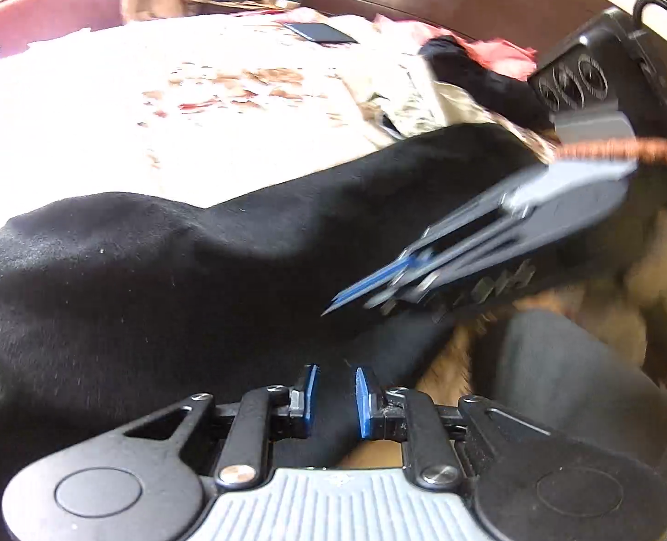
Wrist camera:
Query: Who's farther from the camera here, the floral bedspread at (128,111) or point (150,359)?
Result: the floral bedspread at (128,111)
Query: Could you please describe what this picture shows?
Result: Two robotic grippers are near a black cloth draped over the edge of a bed, with a dark flat device and some crumpled fabrics farther back.
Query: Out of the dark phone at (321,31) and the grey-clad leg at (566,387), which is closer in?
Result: the grey-clad leg
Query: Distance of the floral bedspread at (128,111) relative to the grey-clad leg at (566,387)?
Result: approx. 53.8 centimetres
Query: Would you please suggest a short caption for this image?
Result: Grippers beside a black cloth
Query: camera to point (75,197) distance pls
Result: approx. 16.9 centimetres
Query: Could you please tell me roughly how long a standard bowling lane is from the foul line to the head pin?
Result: About 18 metres (60 feet)
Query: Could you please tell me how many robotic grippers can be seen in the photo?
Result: Two
